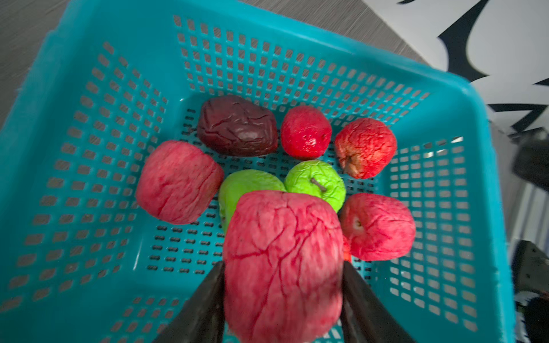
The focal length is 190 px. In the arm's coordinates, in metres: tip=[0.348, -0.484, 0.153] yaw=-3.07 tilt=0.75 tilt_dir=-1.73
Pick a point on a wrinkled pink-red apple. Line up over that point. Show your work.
Wrinkled pink-red apple: at (282, 267)
Where the gripper would land: (277, 275)
Error right in the image ≈ -0.003 m
Error up in the image ≈ 0.008 m
Image right, in the arm's axes = (cos(yaw), sin(yaw)) = (cos(-3.07), sin(-3.07)) = (-0.997, -0.072)
Image up, in the arm's axes = (-sin(yaw), cos(yaw)) = (0.072, -0.997)
Move = error right × image right + error up × image up = -0.003 × (-0.997, -0.072) + 0.008 × (0.072, -0.997) = (0.004, -0.008) m
Goal = tip + move = (0.348, -0.484) + (0.004, -0.008) = (0.352, -0.492) m
Distance to move = √(0.004² + (-0.008)²) = 0.009 m
Lined up to begin with (within 0.02 m)? 0.009 < 0.02, so yes
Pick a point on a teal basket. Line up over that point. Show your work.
Teal basket: at (89, 149)
Where the gripper would land: (277, 275)
Error right in the image ≈ -0.127 m
Error up in the image ≈ 0.072 m
Image right, in the arm's axes = (cos(yaw), sin(yaw)) = (cos(-3.07), sin(-3.07)) = (-0.997, -0.072)
Image up, in the arm's axes = (-sin(yaw), cos(yaw)) = (0.072, -0.997)
Move = error right × image right + error up × image up = -0.127 × (-0.997, -0.072) + 0.072 × (0.072, -0.997) = (0.132, -0.063) m
Goal = tip + move = (0.348, -0.484) + (0.132, -0.063) = (0.480, -0.547) m
Distance to move = √(0.132² + (-0.063)²) = 0.146 m
Lined up to begin with (within 0.02 m)? 0.146 ≥ 0.02, so no
